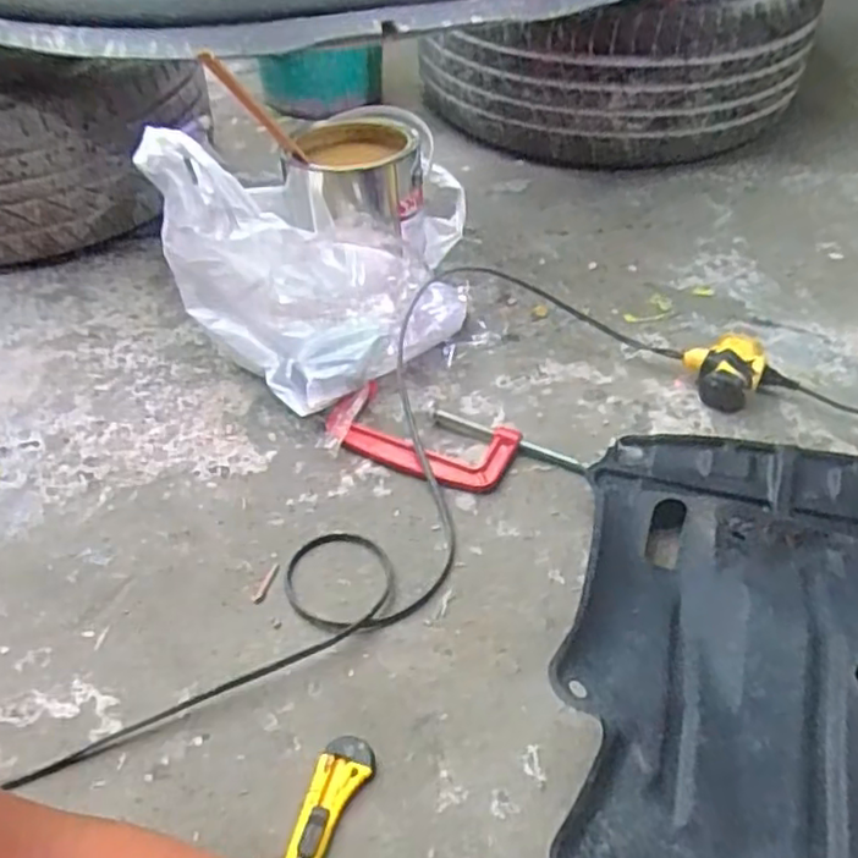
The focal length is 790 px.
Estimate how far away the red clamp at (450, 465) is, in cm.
83.7
